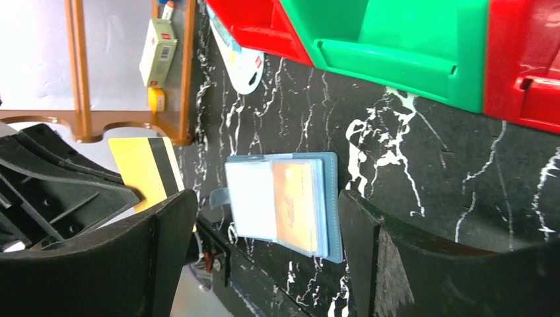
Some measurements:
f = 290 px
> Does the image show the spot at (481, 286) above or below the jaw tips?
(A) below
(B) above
A
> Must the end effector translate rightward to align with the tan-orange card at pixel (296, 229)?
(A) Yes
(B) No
A
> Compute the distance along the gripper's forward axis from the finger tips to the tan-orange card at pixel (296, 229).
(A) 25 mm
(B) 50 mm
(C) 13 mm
B
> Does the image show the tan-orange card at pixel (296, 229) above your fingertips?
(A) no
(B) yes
A
